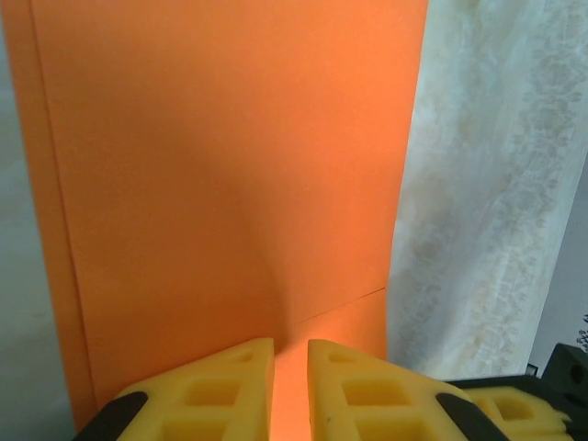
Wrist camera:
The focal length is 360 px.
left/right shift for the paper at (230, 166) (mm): left by 12
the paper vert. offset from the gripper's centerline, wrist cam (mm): up by 50
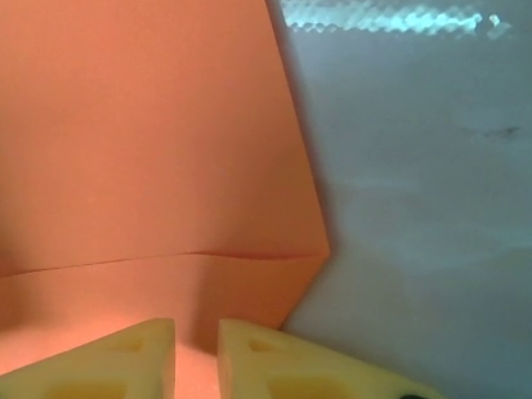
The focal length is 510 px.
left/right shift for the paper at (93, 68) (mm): left by 19
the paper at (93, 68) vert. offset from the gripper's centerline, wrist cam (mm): up by 46
